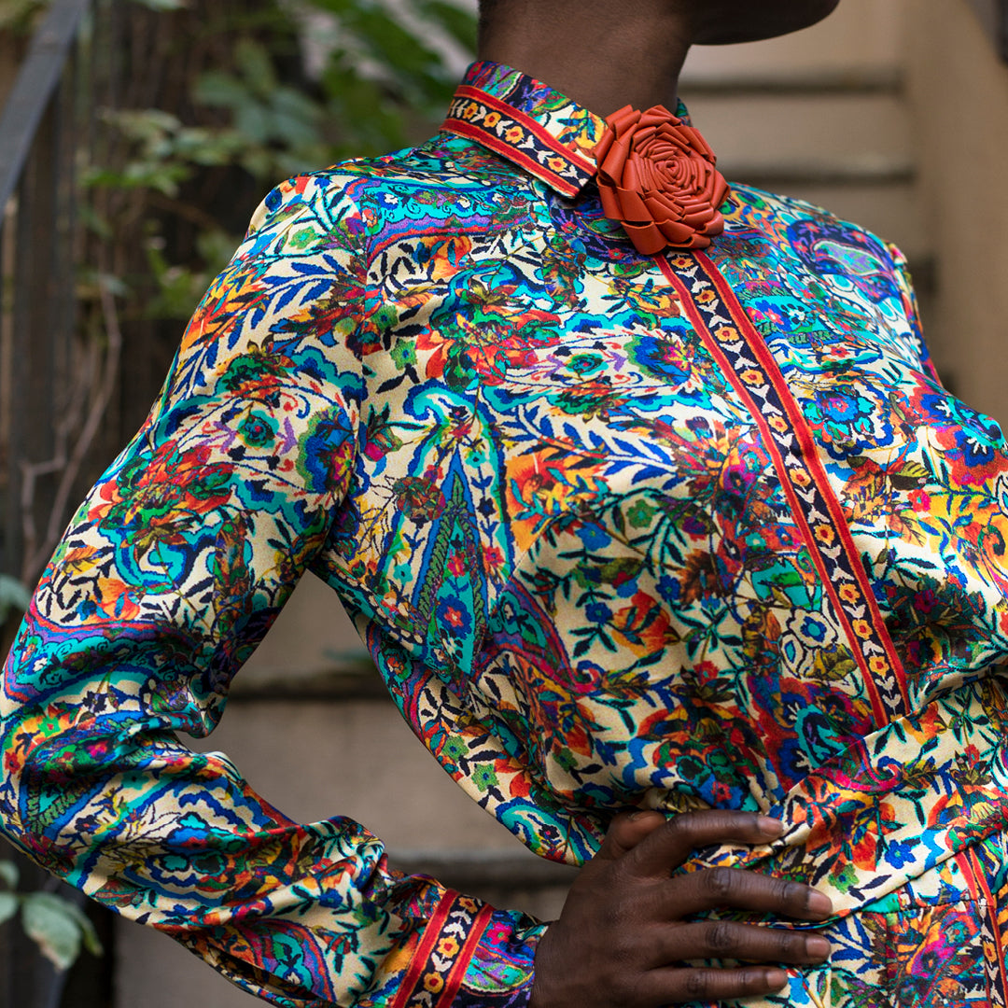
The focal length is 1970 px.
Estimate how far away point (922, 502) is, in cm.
114.6
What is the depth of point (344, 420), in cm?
115.5
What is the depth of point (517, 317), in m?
1.166
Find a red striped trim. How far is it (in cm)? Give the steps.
Pixel: (777, 457)
Edge pixels: (693, 252), (890, 720)
Apparent size = √((890 − 693)² + (720 − 252)²) = 508 px
True size ≈ 29.2 cm
Distance = focal length × true size / apparent size = 1970 × 29.2 / 508 = 113.2 cm
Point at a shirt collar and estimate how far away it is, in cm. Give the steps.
Pixel: (529, 124)
Edge pixels: (456, 90), (594, 159)
Apparent size = √((594 − 456)² + (159 − 90)²) = 154 px
True size ≈ 9.8 cm
Distance = focal length × true size / apparent size = 1970 × 9.8 / 154 = 125.4 cm
